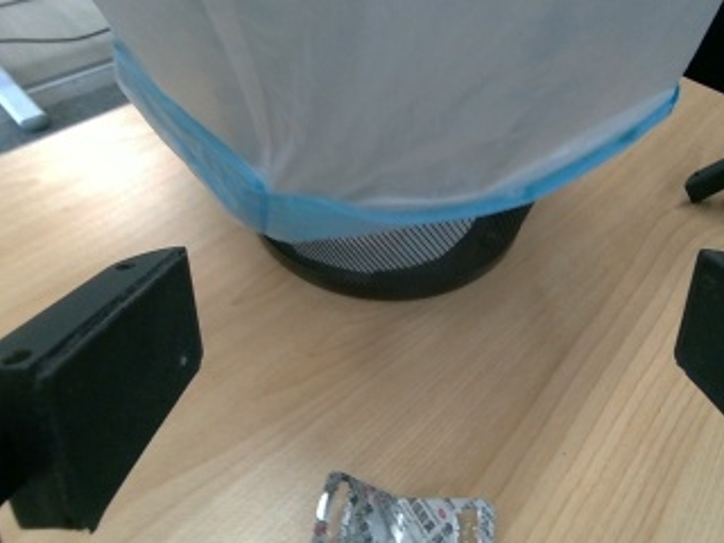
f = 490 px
Camera-to-wrapper near (403, 521) range (inches)?
about 8.1 inches
Is it the case that the surface at (347, 424) lies farther from the camera than the translucent white bag near (415, 102)?
yes
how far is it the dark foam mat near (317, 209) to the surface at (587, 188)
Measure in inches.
not in frame
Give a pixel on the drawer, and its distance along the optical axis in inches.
not in frame
